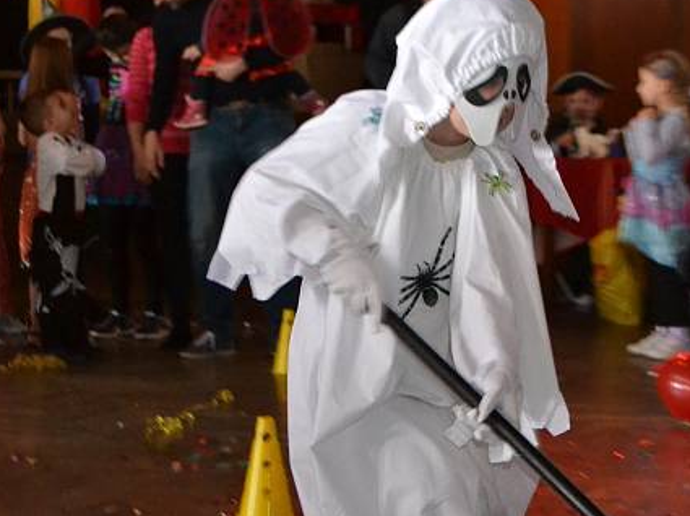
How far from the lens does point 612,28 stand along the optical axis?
10540 millimetres

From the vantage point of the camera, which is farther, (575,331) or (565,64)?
(565,64)

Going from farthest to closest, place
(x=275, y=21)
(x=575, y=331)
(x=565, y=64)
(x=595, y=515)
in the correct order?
(x=565, y=64) → (x=575, y=331) → (x=275, y=21) → (x=595, y=515)

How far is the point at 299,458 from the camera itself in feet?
9.45

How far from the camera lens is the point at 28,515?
13.7 ft

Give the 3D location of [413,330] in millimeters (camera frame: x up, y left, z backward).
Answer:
(-121, -114, -2893)

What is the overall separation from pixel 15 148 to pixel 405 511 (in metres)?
7.77

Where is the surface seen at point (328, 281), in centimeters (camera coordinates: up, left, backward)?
(-4, 3, -274)

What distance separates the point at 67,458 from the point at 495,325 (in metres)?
2.29

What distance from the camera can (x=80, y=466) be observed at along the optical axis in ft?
15.6

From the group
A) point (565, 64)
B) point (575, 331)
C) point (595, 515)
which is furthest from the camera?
point (565, 64)

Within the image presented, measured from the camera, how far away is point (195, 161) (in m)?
6.64

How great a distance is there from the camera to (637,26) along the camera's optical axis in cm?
1058

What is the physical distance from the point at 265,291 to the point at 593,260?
19.0ft

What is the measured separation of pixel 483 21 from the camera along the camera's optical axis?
9.28 ft

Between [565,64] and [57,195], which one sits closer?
[57,195]

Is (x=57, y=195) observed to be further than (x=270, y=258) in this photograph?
Yes

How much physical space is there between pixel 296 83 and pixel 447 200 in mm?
3725

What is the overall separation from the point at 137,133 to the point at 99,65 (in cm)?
130

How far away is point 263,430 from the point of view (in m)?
4.17

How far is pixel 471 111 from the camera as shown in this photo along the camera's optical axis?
283 centimetres

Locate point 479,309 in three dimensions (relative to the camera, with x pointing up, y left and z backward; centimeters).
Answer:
(-8, -22, -286)

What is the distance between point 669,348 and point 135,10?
5.79 metres
